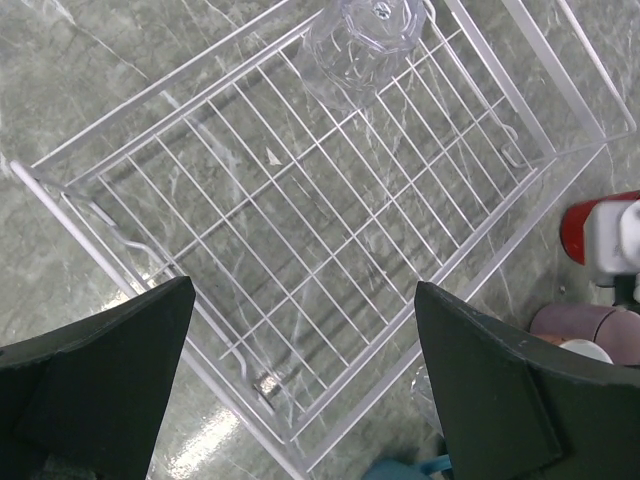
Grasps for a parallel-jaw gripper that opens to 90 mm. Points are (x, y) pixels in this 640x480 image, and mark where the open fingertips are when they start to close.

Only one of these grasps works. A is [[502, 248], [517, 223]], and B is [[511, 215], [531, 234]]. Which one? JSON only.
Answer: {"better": "B", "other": "too_narrow"}

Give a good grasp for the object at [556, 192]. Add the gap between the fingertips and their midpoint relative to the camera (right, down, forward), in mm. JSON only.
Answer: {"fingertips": [[499, 225], [520, 246]], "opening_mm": 37, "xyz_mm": [221, -8, 450]}

